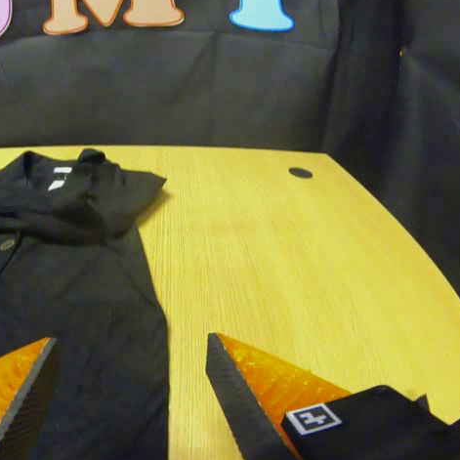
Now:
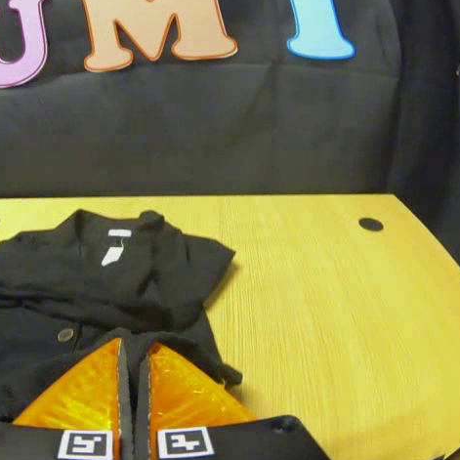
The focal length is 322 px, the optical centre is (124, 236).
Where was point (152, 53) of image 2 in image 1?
[106, 19]
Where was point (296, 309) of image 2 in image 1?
[222, 228]
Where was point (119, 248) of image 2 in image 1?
[62, 180]
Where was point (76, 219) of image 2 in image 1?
[25, 158]
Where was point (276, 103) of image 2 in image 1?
[216, 66]
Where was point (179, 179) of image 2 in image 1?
[122, 132]
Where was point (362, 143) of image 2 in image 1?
[298, 106]
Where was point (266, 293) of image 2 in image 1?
[194, 215]
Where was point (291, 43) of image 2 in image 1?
[233, 15]
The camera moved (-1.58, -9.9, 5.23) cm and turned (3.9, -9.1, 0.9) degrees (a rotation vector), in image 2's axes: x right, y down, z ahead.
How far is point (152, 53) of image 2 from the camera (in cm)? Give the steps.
Match in image 1: (106, 19)
Lens distortion: too large to triangulate
Depth by eye ≈ 62.3 cm
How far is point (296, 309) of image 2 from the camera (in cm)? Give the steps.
Match in image 1: (222, 228)
Lens distortion: too large to triangulate
Depth by eye ≈ 38.5 cm
